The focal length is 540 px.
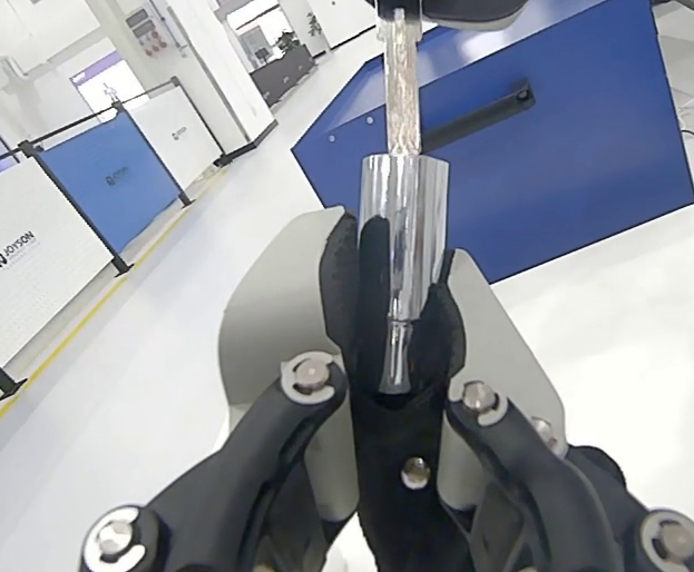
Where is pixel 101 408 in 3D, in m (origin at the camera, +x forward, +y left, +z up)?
(2.424, 1.061, -0.533)

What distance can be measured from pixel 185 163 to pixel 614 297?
591.1 cm

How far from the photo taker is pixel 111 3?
17.147 feet

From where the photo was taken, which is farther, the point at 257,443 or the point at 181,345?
the point at 181,345

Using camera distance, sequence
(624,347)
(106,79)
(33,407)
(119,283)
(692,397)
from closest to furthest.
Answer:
(692,397) → (624,347) → (33,407) → (119,283) → (106,79)

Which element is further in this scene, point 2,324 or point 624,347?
point 2,324

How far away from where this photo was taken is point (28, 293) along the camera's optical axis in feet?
11.94

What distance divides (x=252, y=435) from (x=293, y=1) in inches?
313.03

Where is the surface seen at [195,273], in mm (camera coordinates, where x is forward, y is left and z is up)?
(3432, 941, 82)

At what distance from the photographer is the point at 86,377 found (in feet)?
9.36

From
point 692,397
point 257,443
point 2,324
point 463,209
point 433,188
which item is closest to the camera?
point 257,443

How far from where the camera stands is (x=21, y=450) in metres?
2.50

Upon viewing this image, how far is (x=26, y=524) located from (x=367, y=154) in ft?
6.54

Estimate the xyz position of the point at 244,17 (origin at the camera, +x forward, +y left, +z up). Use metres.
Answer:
(7.017, 1.361, 3.557)

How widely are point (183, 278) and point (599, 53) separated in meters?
3.24

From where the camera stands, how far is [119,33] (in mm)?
5415

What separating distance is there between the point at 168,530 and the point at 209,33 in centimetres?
656.5

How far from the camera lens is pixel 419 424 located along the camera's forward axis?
0.360 feet

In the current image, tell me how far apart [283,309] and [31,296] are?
4110mm

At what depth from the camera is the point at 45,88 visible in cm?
597.5

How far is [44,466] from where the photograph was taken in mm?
2238

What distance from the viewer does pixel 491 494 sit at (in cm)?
8.2
